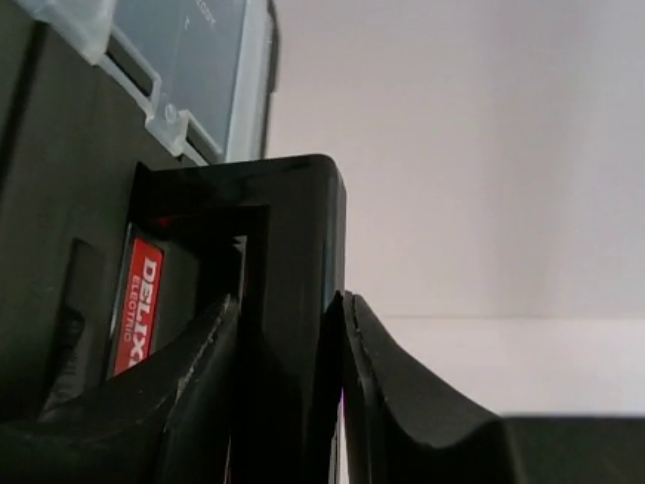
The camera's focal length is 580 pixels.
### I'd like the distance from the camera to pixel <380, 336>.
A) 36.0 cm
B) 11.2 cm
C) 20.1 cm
B

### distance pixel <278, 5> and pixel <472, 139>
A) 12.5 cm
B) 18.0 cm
B

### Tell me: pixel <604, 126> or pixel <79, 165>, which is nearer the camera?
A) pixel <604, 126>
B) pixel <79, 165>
B

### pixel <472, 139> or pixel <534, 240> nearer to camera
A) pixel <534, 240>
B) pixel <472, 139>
B

